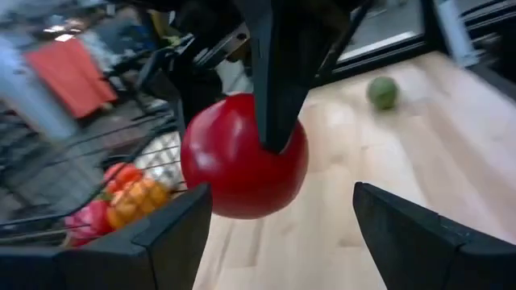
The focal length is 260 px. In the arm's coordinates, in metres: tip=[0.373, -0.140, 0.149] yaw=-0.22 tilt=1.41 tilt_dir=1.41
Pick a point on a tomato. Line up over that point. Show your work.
Tomato: at (243, 155)
Where the gripper would land: below the picture
Error right in the picture ≈ -0.013 m
Error up in the picture ≈ 0.013 m
Picture right, in the arm's axes = (cos(yaw), sin(yaw)) = (cos(-0.22), sin(-0.22)) = (0.976, -0.218)
Picture up, in the arm's axes = (-sin(yaw), cos(yaw)) = (0.218, 0.976)
Move = error right × picture right + error up × picture up = -0.013 × (0.976, -0.218) + 0.013 × (0.218, 0.976) = (-0.010, 0.016) m
New position = tip + move = (0.373, -0.140) + (-0.010, 0.016) = (0.363, -0.124) m
Distance to move = √((-0.010)² + 0.016²) = 0.019 m
Lined up before the move (within 0.02 m)? 0.019 < 0.02, so yes
